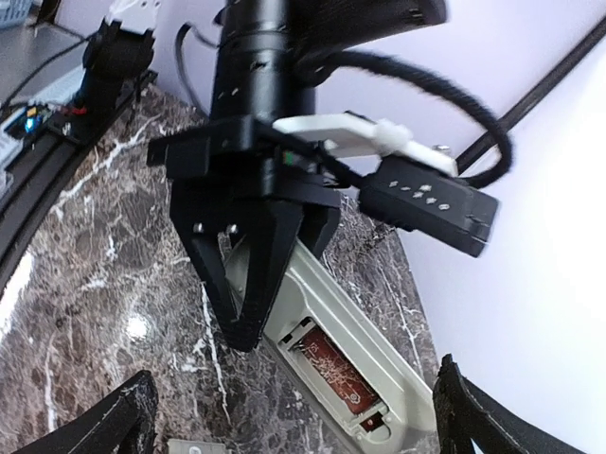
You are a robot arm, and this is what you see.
(1) What is the distance between the camera and the surface at (115, 97)? Report lengths in cm. Roughly is fine.
Solution: 40 cm
(2) Of the surface at (110, 191) and the surface at (204, 58), which is a longer way from the camera?
Solution: The surface at (204, 58)
(3) Depth to the surface at (401, 236), please. Report lengths in cm. Roughly is fine.
Solution: 88 cm
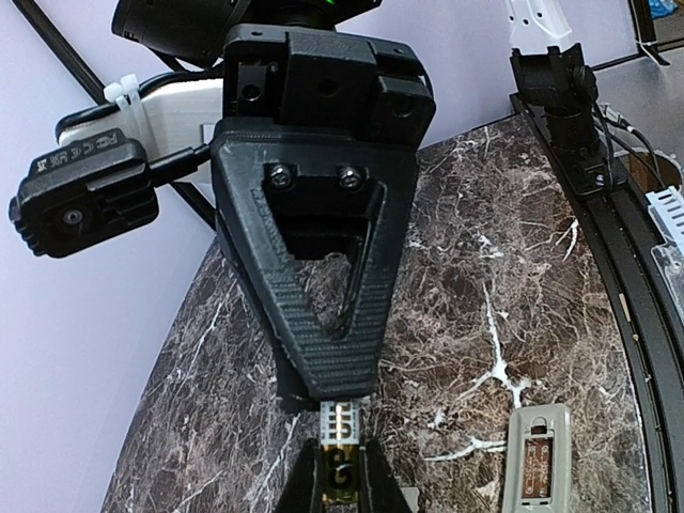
(4) What is the distance between the camera and the surface at (562, 226)? Report lengths in cm. Roughly is fine.
Solution: 34 cm
(5) Of the surface at (226, 445) and the surface at (88, 175), which is a longer way from the camera?
Solution: The surface at (226, 445)
(6) Depth to the surface at (56, 370), please. Report lengths in cm. Roughly is fine.
Solution: 48 cm
